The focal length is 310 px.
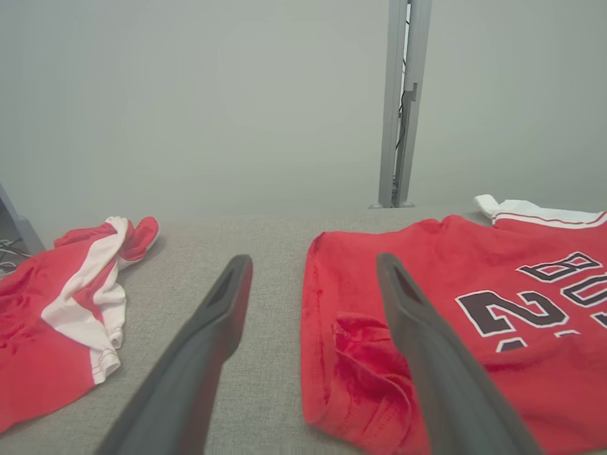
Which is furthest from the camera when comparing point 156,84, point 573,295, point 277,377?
point 156,84

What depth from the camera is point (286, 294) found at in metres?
0.291

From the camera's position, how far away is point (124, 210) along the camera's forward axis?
82.3 centimetres

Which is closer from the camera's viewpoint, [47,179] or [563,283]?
[563,283]

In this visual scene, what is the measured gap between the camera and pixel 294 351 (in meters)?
0.233

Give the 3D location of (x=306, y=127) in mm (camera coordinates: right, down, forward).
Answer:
(7, -215, 678)

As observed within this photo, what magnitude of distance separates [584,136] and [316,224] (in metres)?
0.656

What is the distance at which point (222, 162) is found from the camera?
736 mm

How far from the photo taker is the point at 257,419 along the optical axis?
0.193 m

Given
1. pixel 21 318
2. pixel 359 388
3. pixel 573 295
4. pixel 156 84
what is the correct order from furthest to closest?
1. pixel 156 84
2. pixel 21 318
3. pixel 573 295
4. pixel 359 388

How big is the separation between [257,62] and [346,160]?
0.268m

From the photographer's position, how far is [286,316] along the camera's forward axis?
26.5cm

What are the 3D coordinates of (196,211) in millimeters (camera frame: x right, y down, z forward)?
(-269, -40, 806)

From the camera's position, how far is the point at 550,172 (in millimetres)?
675

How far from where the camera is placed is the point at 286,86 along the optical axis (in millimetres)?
641

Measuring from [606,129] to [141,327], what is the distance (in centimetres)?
91.1

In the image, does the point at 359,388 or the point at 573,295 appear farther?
the point at 573,295

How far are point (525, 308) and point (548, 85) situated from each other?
587mm

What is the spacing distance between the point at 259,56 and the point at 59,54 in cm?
41.6

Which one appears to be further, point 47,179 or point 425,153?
point 47,179

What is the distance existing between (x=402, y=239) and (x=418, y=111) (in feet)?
1.456

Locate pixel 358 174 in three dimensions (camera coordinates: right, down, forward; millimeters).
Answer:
(129, -123, 721)

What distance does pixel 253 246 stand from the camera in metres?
0.381
